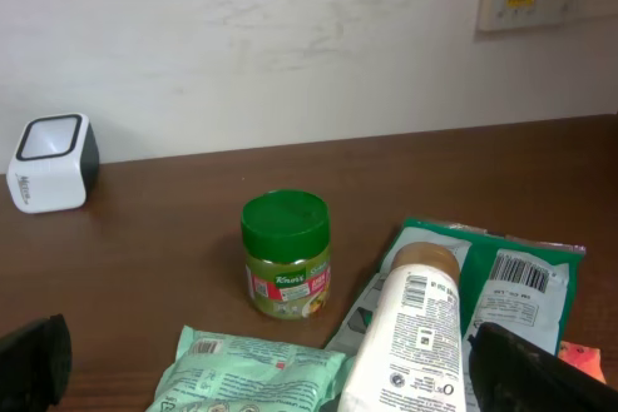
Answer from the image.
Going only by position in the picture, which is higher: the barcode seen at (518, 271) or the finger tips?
The barcode seen at (518, 271).
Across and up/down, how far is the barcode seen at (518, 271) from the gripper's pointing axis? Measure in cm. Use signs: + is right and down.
19.1, 10.5
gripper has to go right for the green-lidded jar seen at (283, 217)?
Yes.
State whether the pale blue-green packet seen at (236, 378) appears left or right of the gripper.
left
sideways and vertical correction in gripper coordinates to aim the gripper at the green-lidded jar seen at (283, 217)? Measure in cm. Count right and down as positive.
1.6, 6.6
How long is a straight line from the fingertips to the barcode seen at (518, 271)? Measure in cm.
28.2
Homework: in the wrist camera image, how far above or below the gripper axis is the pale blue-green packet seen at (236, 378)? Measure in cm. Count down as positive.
12.9
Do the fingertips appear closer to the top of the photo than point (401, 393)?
Yes.
